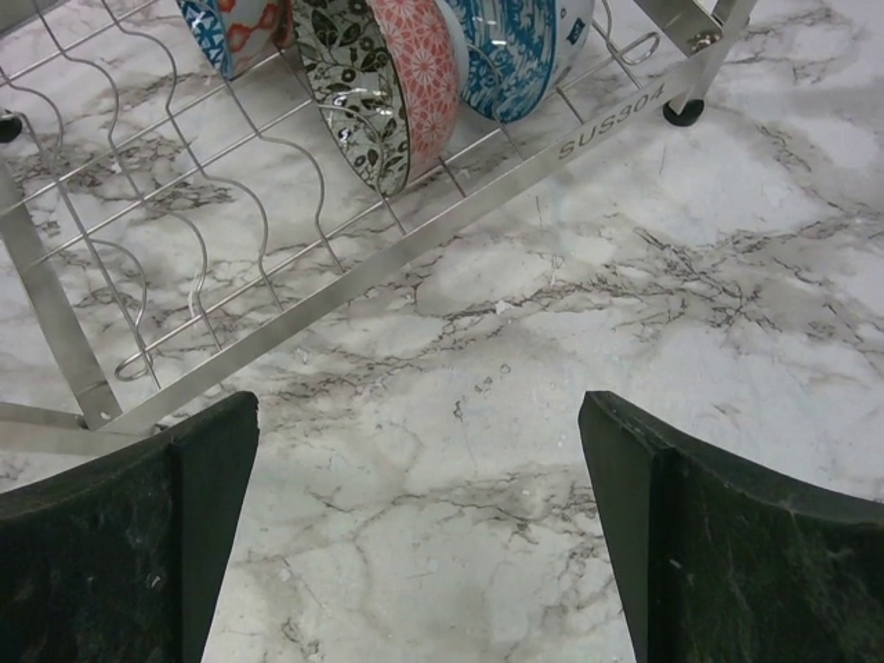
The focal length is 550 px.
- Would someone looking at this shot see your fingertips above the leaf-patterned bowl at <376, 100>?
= no
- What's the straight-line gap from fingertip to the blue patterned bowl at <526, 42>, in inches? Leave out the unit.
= 9.8
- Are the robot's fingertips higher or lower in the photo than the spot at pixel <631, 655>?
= higher
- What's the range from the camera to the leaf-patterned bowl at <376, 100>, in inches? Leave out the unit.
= 12.3
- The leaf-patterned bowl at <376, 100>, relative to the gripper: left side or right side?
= left
